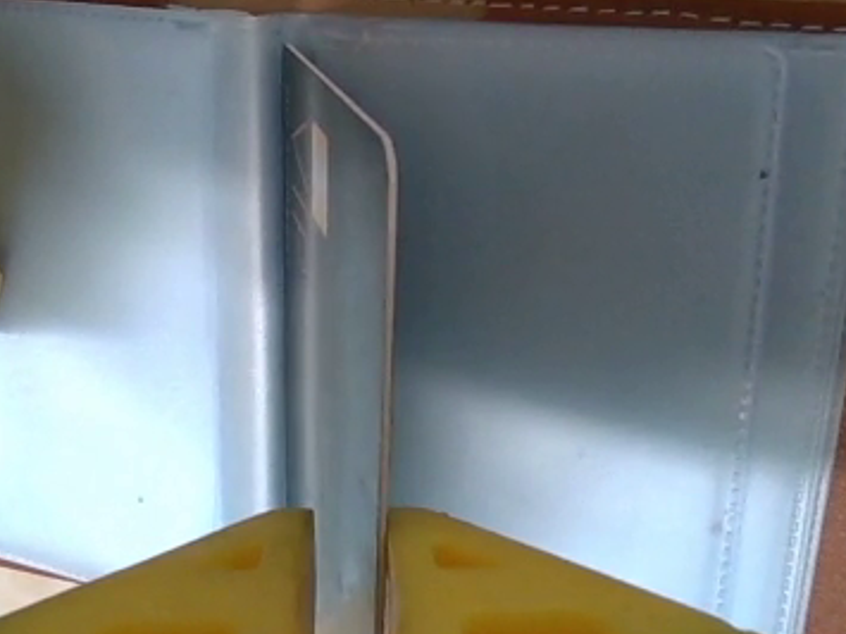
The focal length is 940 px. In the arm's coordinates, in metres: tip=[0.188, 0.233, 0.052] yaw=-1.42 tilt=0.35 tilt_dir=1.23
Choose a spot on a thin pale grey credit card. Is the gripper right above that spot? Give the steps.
Thin pale grey credit card: at (341, 308)
Where the gripper would land: (436, 377)
Error right in the image ≈ -0.010 m
Error up in the image ≈ 0.014 m
Image right, in the arm's axes = (cos(yaw), sin(yaw)) = (cos(-1.42), sin(-1.42)) = (0.150, -0.989)
Image up, in the arm's axes = (-sin(yaw), cos(yaw)) = (0.989, 0.150)
Move = error right × image right + error up × image up = -0.010 × (0.150, -0.989) + 0.014 × (0.989, 0.150) = (0.012, 0.012) m
Goal = tip + move = (0.188, 0.233) + (0.012, 0.012) = (0.200, 0.245) m
Length of the move = √(0.012² + 0.012²) = 0.017 m
Lined up (within 0.02 m)? 0.017 < 0.02, so yes
